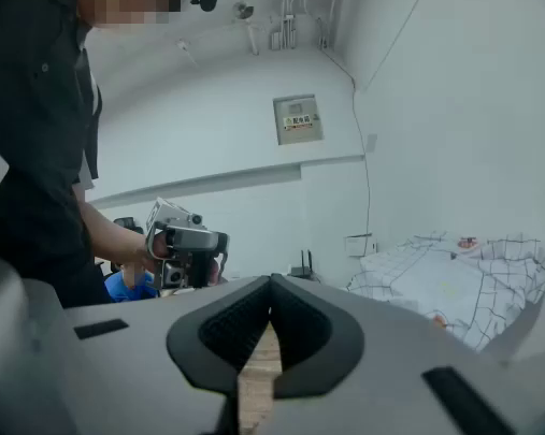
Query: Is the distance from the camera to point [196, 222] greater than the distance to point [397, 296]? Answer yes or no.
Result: no
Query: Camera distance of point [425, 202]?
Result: about 87 centimeters
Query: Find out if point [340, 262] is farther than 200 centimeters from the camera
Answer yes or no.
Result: no
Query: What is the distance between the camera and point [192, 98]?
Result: about 162 centimeters
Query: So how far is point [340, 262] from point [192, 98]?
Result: about 263 centimeters
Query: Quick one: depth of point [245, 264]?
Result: about 186 centimeters
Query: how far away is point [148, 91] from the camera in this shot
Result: about 167 centimeters
